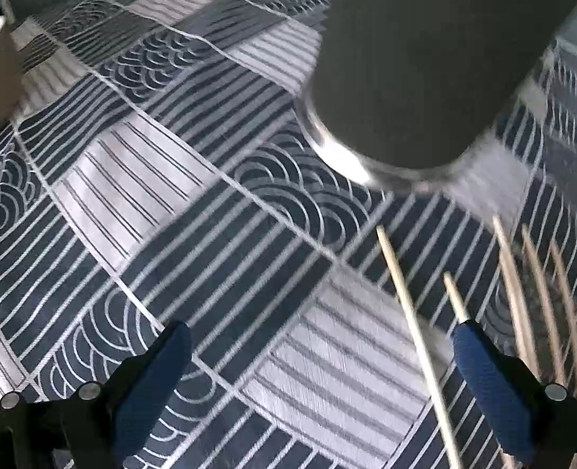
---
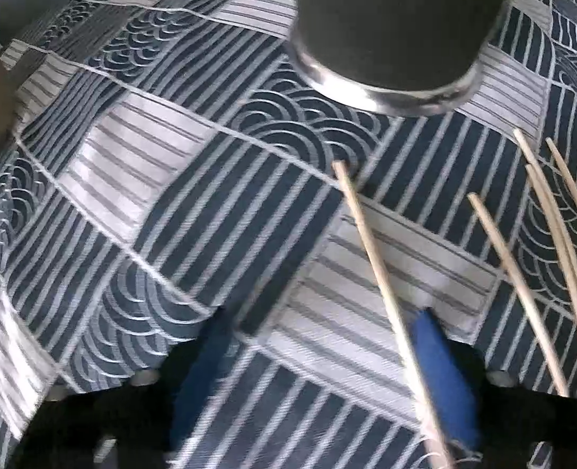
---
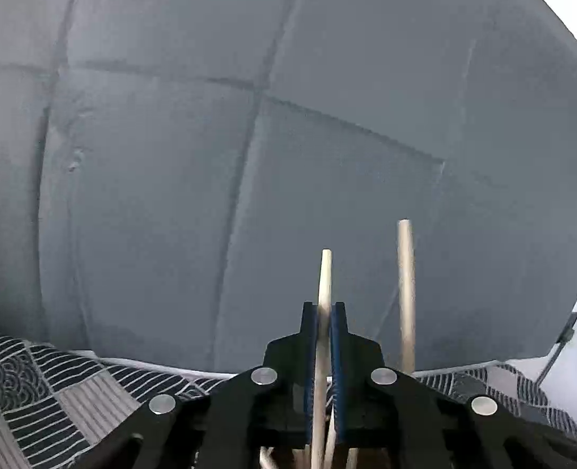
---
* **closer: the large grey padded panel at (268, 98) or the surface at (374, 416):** The surface at (374, 416)
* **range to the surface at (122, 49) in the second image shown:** 0.187 meters
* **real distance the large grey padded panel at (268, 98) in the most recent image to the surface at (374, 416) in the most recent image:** 0.254 meters
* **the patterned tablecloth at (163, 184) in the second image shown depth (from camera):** 0.148 meters
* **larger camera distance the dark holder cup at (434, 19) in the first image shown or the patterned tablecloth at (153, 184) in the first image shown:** The patterned tablecloth
